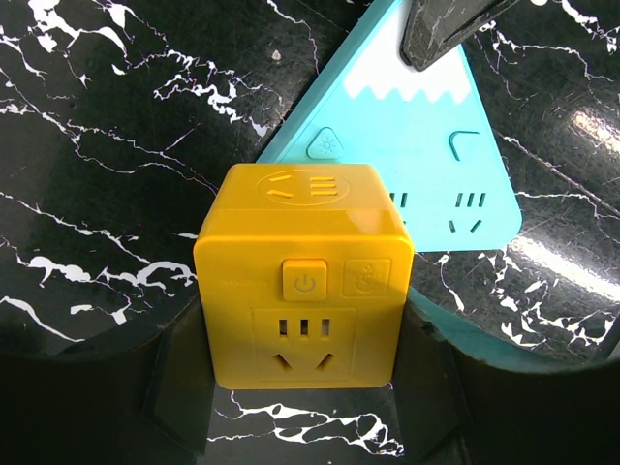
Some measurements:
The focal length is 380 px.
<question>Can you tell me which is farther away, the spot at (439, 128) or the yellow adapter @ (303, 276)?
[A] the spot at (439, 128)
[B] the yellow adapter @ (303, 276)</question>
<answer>A</answer>
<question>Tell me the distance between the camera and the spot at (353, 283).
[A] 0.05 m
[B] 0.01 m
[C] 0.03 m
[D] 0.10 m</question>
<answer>D</answer>
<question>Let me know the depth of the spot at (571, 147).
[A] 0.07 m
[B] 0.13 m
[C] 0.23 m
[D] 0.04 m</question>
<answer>C</answer>
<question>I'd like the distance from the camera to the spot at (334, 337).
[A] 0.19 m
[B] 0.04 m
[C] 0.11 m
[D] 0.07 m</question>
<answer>C</answer>
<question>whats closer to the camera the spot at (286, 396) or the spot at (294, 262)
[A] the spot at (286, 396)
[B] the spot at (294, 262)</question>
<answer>B</answer>
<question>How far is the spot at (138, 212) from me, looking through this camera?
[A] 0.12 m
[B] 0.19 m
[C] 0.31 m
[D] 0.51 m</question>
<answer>B</answer>
